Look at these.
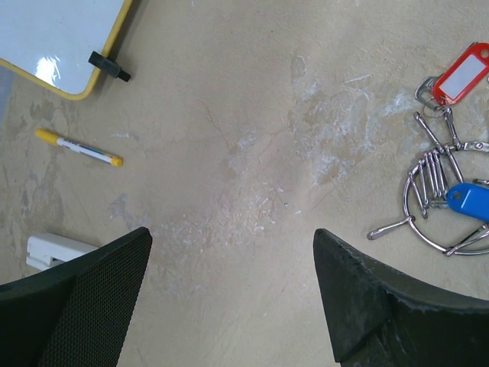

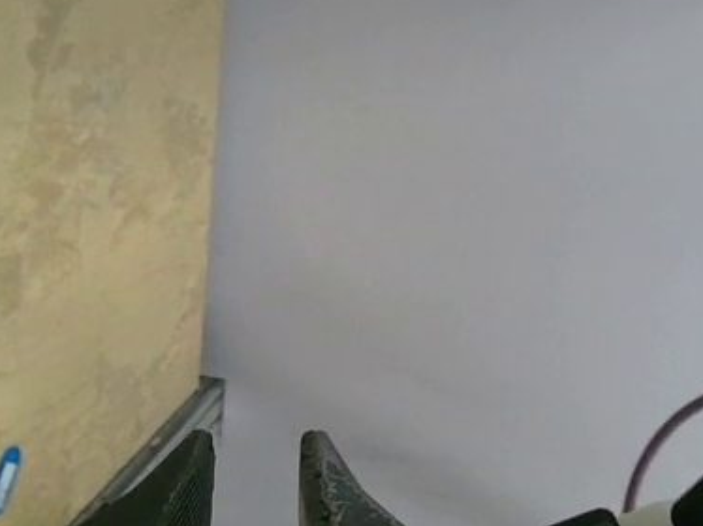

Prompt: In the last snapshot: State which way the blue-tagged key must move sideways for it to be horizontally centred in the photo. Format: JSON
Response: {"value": "right"}

